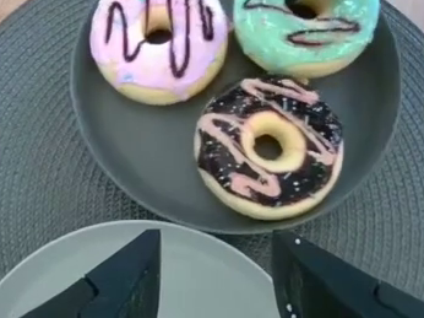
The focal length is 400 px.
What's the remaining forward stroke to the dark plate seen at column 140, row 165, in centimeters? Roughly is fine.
Approx. 13 centimeters.
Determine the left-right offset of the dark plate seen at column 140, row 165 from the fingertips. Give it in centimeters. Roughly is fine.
3 centimeters left, more or less.
